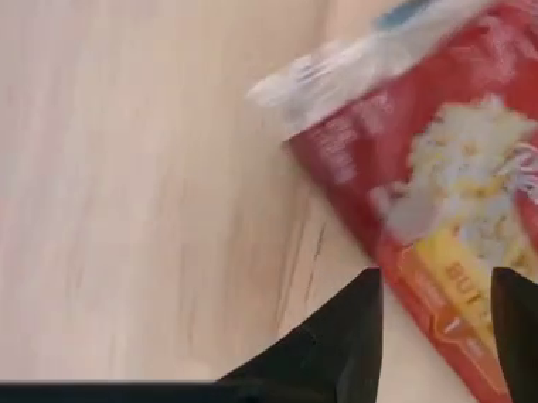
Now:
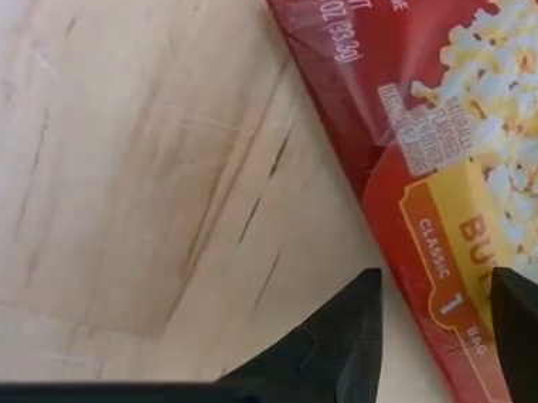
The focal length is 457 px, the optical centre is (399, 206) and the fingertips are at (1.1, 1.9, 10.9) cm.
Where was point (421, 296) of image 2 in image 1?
[428, 322]
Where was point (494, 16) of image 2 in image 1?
[440, 124]
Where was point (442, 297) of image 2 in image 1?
[443, 321]
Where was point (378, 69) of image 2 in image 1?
[368, 180]
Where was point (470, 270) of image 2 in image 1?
[460, 299]
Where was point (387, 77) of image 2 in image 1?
[374, 183]
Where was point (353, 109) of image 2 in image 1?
[357, 209]
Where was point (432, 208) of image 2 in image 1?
[422, 263]
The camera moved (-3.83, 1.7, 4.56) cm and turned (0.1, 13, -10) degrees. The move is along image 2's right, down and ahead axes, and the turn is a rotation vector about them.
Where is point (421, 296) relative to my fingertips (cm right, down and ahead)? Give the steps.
Same point in image 1: (428, 322)
Lens distortion: small
With the camera's turn undone = (428, 322) rotated by (-0.1, -13, 10) degrees = (303, 319)
Parallax in x = 303 - 421 = -118 px
Pixels from centre = 303 - 399 = -96 px
Depth = (focal length × move right - pixels from centre × move ahead) / parallax = (457 × (-3.83) - (-96) × 4.56) / (-118) = (-1750.31 - (-437.76)) / (-118) = -1312.55 / (-118) = 11.1 cm
Right of the camera = (x - centre x) × depth / focal length = (421 - 399) × 11.1 / 457 = 0.5 cm
Down from the camera = (y - centre y) × depth / focal length = (296 - 206) × 11.1 / 457 = 2.2 cm
From the fingertips = (right, down, depth) - fingertips = (0.5, 2.2, 11.1) - (1.1, 1.9, 10.9) = (-0.6, 0.3, 0.2) cm
If I closed now, would that point be between the fingertips? yes
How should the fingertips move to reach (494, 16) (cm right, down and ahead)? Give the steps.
Same point in image 1: (440, 124)
Lens distortion: small
With the camera's turn undone = (440, 124) rotated by (-0.1, -13, 10) degrees = (350, 124)
Parallax in x = 350 - 494 = -144 px
Pixels from centre = 350 - 399 = -49 px
Depth = (focal length × move right - pixels from centre × move ahead) / parallax = (457 × (-3.83) - (-49) × 4.56) / (-144) = (-1750.31 - (-223.44)) / (-144) = -1526.87 / (-144) = 10.6 cm
Right of the camera = (x - centre x) × depth / focal length = (494 - 399) × 10.6 / 457 = 2.2 cm
Down from the camera = (y - centre y) × depth / focal length = (16 - 206) × 10.6 / 457 = -4.4 cm
From the fingertips = (right, down, depth) - fingertips = (2.2, -4.4, 10.6) - (1.1, 1.9, 10.9) = (1.1, -6.3, -0.3) cm
If I closed now, would that point be between the fingertips? no
